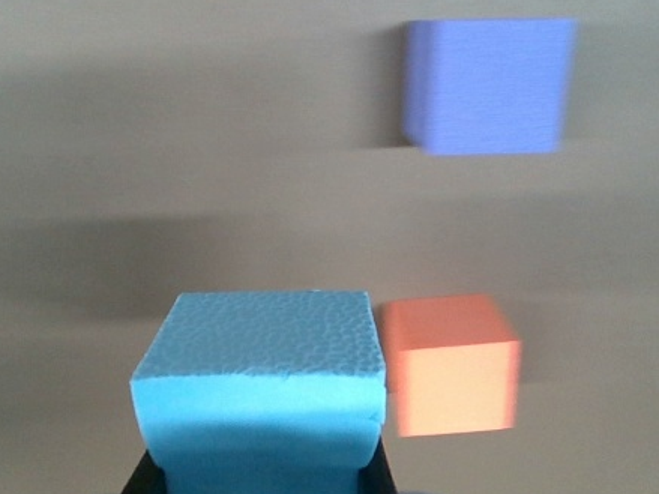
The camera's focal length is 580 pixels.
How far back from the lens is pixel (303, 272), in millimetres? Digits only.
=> 360
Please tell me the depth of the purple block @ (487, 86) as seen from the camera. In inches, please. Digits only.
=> 10.5
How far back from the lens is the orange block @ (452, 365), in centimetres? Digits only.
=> 32.8
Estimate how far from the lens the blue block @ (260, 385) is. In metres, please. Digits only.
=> 0.129
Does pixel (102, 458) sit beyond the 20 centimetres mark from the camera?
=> Yep.
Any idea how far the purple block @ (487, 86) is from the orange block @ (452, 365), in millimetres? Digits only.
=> 153
